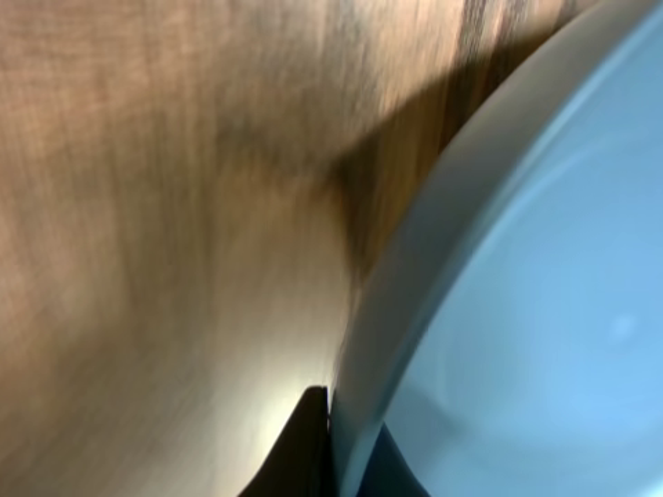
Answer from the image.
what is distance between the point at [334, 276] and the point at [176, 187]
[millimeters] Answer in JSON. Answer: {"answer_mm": 50}
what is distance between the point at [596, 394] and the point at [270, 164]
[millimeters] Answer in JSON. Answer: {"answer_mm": 121}
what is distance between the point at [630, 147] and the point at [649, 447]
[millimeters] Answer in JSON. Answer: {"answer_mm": 110}
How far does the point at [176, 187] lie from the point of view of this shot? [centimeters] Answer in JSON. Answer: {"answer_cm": 11.9}
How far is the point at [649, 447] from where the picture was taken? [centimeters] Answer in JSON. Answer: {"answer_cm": 15.0}
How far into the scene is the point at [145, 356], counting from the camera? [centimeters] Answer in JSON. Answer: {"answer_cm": 14.0}
